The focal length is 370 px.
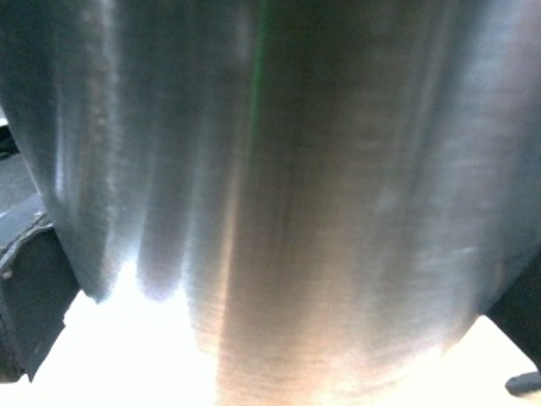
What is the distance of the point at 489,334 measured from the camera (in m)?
0.488

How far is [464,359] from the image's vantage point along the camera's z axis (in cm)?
45.3

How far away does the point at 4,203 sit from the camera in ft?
5.078

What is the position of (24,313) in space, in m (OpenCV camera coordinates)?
(-0.046, 0.021, 0.064)

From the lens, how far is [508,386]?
16.10 inches

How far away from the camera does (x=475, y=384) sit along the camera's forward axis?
0.428m

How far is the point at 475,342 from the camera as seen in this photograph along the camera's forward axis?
1.555ft

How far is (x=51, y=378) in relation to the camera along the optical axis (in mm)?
367

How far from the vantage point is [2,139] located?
5.940 ft

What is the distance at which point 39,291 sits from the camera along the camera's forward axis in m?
0.068
